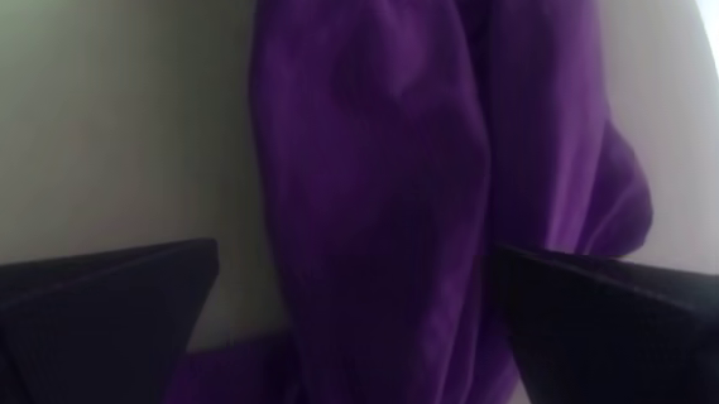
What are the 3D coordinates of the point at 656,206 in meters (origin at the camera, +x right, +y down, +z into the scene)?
(0.250, 0.013, 0.306)

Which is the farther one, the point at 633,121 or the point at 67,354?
the point at 633,121

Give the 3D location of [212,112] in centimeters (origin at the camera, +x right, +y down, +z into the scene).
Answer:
(-7.6, -4.5, 21.2)

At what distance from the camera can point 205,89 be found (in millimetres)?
212

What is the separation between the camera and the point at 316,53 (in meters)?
0.17

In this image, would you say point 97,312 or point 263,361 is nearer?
point 97,312

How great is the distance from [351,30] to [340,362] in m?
0.14

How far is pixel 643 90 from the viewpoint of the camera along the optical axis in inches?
12.44

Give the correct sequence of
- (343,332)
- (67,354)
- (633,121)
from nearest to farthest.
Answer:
(67,354) → (343,332) → (633,121)

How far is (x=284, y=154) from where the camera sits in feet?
0.55

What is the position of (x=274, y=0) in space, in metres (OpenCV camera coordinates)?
(-0.035, -0.082, 0.162)

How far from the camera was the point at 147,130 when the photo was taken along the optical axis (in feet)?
0.66

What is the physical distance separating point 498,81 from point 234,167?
13.6 cm

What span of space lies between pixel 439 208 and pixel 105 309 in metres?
0.13

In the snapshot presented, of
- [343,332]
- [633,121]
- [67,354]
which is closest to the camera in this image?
[67,354]

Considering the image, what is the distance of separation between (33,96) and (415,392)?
0.778 ft

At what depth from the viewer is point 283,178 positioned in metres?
0.17

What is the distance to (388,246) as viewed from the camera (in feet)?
0.56

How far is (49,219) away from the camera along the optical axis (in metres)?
0.18

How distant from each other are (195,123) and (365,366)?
0.470ft

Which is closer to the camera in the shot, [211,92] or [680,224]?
[211,92]

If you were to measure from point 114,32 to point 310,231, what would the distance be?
157 millimetres

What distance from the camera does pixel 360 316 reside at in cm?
17.0
